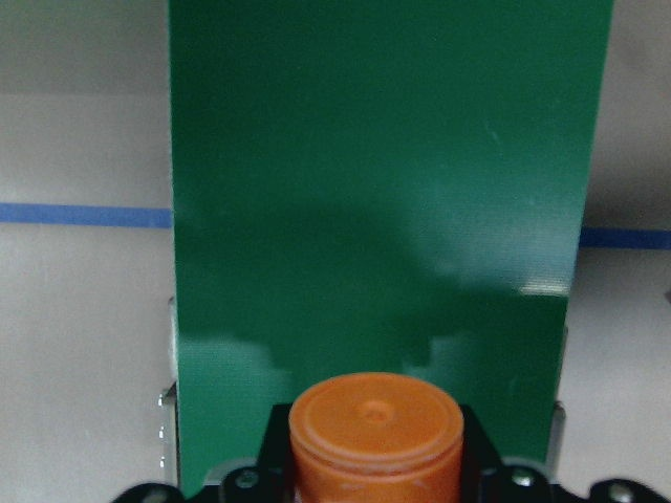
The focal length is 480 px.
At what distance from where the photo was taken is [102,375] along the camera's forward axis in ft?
0.87

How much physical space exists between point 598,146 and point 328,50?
15.6 cm

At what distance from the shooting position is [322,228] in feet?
0.58

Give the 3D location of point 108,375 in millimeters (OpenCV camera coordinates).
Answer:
(-127, 69, 266)

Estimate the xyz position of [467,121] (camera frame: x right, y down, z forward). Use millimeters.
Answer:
(44, -45, 169)

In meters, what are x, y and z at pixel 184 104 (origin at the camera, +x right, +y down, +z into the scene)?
(-0.053, -0.050, 0.164)

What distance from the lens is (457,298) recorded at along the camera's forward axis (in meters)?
0.18

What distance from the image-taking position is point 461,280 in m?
0.18

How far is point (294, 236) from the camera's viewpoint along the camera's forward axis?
0.18 meters

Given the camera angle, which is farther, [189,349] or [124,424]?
[124,424]

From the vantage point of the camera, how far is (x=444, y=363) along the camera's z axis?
18.8 centimetres

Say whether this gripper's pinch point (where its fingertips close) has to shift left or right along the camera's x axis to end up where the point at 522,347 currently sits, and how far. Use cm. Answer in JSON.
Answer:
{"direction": "right", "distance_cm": 5.9}

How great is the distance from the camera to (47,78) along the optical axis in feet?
0.76

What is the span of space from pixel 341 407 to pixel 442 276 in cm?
6.6

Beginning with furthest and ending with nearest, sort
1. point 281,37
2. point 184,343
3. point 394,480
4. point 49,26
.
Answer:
point 49,26 → point 184,343 → point 281,37 → point 394,480

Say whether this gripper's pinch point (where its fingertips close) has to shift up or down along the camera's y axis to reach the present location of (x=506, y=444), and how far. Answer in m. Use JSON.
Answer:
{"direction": "down", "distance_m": 0.021}

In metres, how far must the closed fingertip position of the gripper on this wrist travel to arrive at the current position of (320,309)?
0.05

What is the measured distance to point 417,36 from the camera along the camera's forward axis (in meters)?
0.16

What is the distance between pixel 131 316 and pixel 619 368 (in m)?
0.27

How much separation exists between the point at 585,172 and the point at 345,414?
12.0 cm

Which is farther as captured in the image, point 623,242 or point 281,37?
point 623,242

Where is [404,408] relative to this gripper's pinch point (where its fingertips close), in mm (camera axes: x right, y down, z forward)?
(7, -13, -21)

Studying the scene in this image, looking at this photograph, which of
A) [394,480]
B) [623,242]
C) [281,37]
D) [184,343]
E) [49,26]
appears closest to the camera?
[394,480]

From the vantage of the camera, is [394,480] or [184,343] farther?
[184,343]

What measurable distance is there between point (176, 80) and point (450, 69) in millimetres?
93

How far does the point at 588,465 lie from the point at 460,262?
7.44 inches

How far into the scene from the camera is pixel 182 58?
16.1 centimetres
